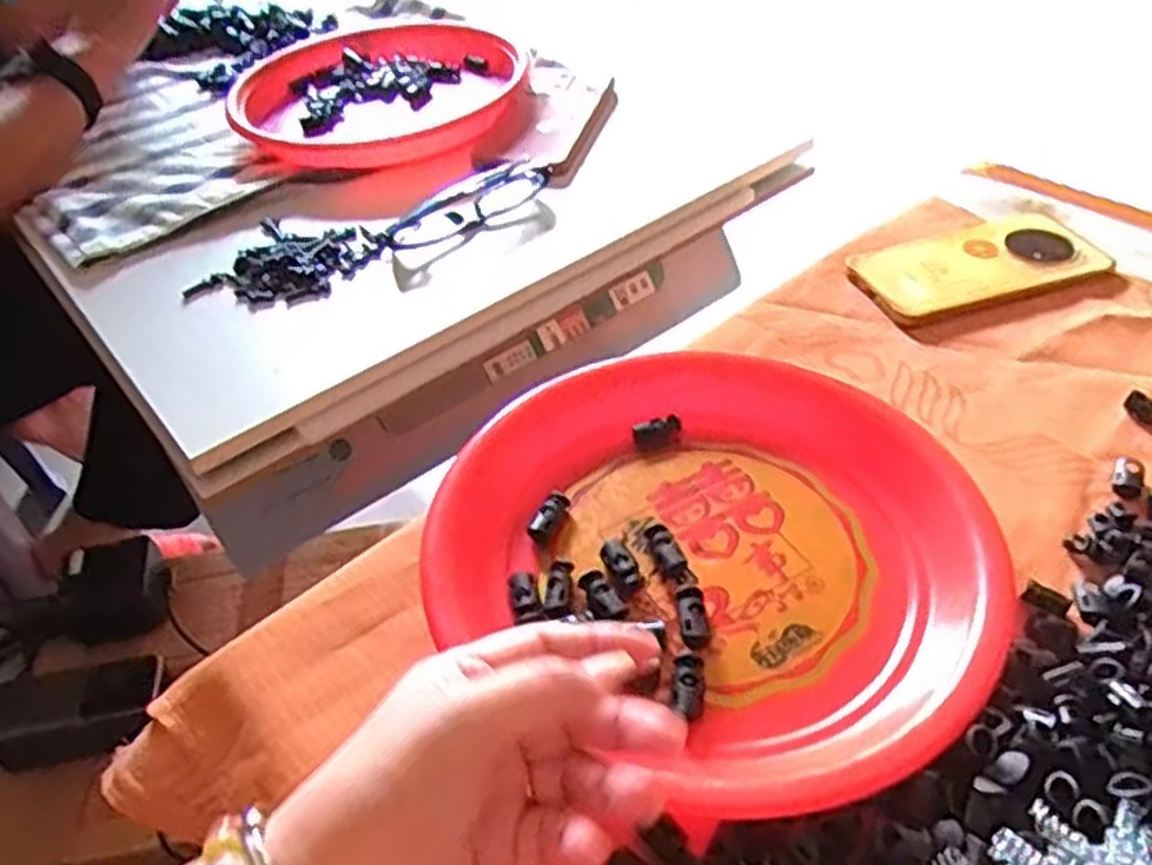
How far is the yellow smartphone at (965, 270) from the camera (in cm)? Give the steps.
Opposite edges: (848, 274), (1114, 262)
Real span across the view: about 17.8 cm
Span in pixels = sqrt((1114 - 848)^2 + (274 - 262)^2) = 266 px
Focal length: about 890 px
Distance from the camera = focal length * real span / span in pixels = 890 * 17.8 / 266 = 59.6 cm
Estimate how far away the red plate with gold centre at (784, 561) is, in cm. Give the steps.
Opposite edges: (421, 587), (1015, 587)
Real span across the view: about 28.3 cm
Span in pixels = 1015 - 421 = 594 px
Distance from the camera = focal length * real span / span in pixels = 890 * 28.3 / 594 = 42.4 cm
